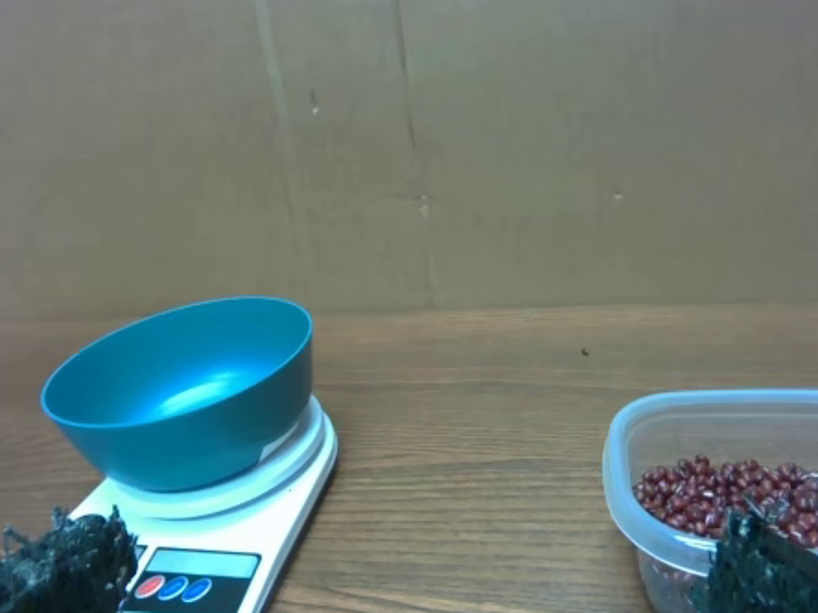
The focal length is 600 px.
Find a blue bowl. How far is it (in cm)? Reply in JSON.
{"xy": [181, 393], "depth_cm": 44.6}
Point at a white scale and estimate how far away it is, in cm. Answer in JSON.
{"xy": [218, 532], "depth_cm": 34.2}
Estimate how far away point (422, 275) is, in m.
0.643
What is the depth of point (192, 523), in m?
0.351
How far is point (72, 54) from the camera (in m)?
0.630
